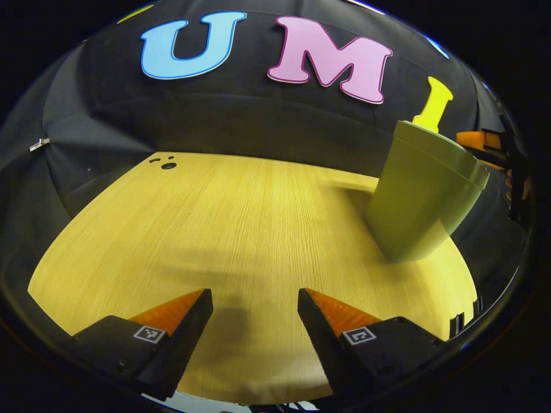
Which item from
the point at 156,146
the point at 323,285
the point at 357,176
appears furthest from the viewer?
the point at 357,176

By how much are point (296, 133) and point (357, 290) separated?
0.524 m

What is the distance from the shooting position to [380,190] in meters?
0.384

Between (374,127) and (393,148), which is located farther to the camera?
(374,127)

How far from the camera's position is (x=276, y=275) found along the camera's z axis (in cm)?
27.1

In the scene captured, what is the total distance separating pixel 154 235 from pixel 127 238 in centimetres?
6.0

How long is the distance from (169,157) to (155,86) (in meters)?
0.323

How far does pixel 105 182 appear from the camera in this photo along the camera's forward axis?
1.616 ft

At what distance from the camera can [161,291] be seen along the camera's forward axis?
0.652 ft

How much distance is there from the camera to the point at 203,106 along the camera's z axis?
469mm

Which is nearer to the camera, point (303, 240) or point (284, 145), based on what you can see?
point (303, 240)

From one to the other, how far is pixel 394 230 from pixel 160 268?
1.423 feet

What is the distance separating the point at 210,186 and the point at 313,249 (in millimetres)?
314

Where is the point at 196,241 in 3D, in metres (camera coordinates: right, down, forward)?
(-0.139, 0.070, 0.297)

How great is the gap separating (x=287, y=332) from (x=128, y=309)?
22.3cm

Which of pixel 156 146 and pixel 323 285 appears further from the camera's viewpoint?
pixel 156 146

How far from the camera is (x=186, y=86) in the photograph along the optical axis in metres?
0.404

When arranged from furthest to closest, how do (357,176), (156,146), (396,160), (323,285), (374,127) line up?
1. (357,176)
2. (156,146)
3. (374,127)
4. (396,160)
5. (323,285)

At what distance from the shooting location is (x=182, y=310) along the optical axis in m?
0.093

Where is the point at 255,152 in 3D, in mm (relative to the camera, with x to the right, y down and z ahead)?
(-67, -216, 614)

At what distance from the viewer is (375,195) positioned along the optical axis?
1.342 feet

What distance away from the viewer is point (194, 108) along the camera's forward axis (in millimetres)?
469

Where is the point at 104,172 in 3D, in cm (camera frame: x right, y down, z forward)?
(-66.6, -16.7, 48.1)
